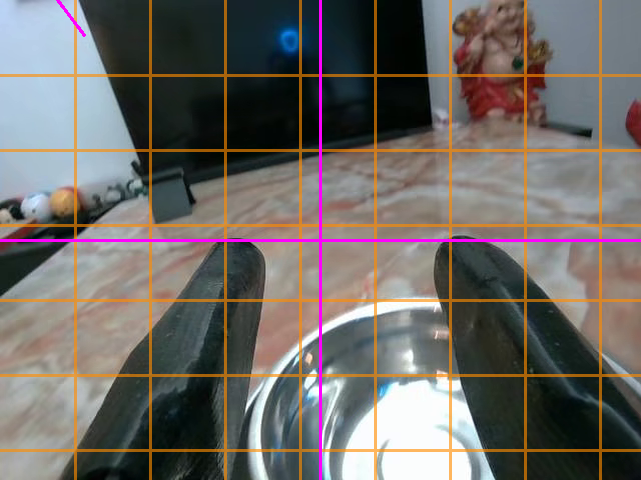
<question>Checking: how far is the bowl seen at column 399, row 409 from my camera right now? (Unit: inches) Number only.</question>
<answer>8.6</answer>
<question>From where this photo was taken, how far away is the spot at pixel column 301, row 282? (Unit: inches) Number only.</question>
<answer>15.5</answer>
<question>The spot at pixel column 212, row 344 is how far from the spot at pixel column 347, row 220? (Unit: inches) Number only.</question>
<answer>18.0</answer>
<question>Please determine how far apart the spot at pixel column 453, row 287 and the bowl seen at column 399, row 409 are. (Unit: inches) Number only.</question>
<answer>5.9</answer>
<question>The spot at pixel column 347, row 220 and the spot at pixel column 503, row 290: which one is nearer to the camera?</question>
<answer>spot at pixel column 503, row 290</answer>
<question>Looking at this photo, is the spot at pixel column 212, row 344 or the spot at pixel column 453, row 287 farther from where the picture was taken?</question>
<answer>spot at pixel column 453, row 287</answer>
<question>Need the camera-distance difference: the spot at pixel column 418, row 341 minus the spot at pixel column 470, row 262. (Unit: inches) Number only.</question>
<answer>5.7</answer>
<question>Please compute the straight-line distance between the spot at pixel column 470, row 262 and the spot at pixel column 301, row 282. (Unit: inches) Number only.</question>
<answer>12.3</answer>
